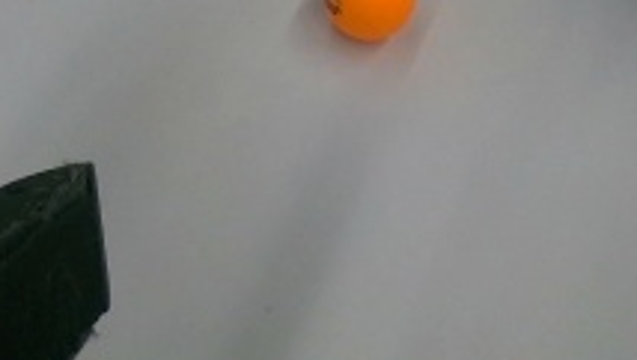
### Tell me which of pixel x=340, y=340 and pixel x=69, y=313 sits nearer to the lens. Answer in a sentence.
Pixel x=69, y=313 is closer.

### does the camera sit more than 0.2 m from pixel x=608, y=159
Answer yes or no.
Yes

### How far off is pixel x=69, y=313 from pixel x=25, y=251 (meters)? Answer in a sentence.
My estimate is 0.012 m.

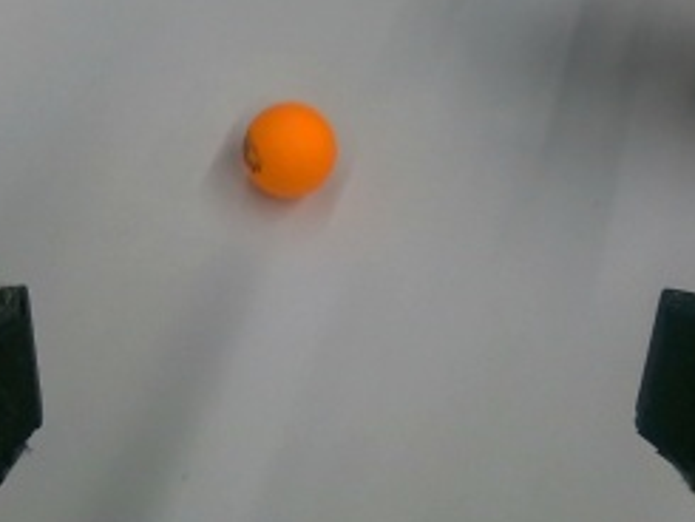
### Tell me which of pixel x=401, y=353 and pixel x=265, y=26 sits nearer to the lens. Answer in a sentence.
Pixel x=401, y=353 is closer.

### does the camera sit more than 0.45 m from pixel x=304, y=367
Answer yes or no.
No

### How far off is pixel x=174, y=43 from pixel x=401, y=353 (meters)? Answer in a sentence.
My estimate is 0.189 m.

